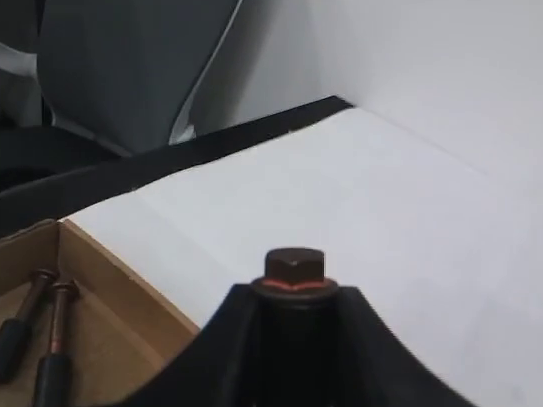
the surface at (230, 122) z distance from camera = 931 mm.
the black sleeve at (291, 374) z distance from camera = 103 mm.
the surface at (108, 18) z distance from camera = 836 mm.
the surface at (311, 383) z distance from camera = 104 mm.
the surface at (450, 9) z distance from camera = 582 mm.
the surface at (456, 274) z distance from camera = 454 mm.
